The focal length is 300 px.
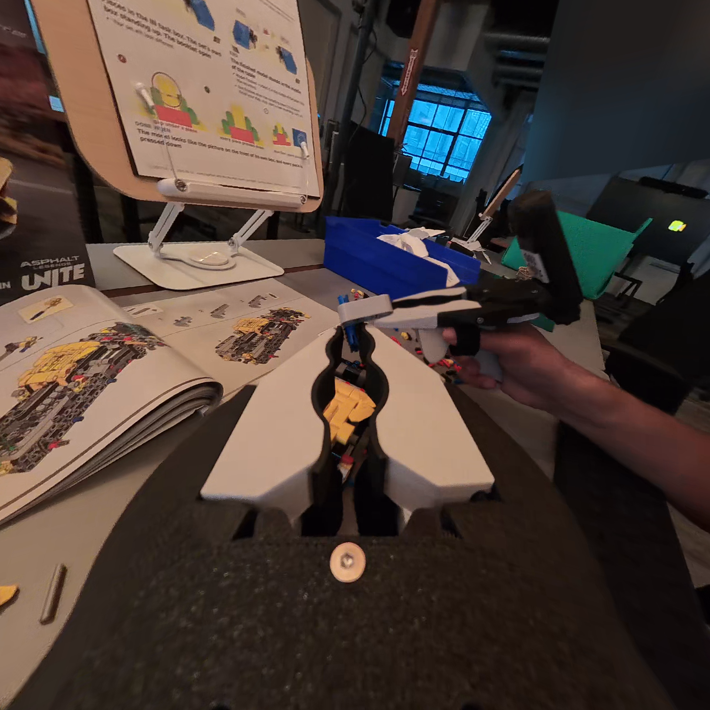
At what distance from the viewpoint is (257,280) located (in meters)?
0.51

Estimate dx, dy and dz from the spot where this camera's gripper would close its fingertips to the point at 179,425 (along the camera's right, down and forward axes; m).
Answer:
(-0.140, 0.071, 0.085)

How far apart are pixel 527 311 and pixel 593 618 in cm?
26.5

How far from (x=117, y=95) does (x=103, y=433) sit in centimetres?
32.7

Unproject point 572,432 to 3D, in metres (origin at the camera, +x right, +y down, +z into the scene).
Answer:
(0.253, 0.090, 0.346)

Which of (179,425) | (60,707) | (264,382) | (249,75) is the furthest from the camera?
(249,75)

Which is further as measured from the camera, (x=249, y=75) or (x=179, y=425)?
(x=249, y=75)

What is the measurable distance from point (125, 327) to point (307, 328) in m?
0.21

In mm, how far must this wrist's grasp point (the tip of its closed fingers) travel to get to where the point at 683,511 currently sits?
389

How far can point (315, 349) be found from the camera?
11.3 cm

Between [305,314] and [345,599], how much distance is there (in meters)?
0.42

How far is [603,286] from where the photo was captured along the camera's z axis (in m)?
1.19

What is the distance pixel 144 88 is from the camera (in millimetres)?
300

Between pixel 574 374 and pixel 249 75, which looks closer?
pixel 574 374

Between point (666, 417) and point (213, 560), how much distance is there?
15.58 inches

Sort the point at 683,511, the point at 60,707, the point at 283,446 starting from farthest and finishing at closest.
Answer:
the point at 683,511
the point at 283,446
the point at 60,707

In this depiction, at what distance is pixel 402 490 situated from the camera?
0.228 feet

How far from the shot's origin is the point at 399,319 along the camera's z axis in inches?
11.54

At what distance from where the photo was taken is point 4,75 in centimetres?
23.9

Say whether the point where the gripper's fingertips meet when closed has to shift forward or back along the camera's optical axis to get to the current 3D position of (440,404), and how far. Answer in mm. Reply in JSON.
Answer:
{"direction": "back", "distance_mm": 65}

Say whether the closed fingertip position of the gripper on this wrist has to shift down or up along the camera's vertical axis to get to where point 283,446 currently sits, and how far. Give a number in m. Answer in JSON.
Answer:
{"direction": "down", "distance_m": 0.037}

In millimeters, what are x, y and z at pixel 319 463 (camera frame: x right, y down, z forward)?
(-8, 26, 71)

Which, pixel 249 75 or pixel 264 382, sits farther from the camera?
pixel 249 75

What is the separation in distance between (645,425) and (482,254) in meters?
1.37

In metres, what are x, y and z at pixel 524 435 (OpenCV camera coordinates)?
(0.197, 0.093, 0.346)

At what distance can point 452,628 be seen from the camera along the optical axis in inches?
1.69

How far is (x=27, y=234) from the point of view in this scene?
28.5 centimetres
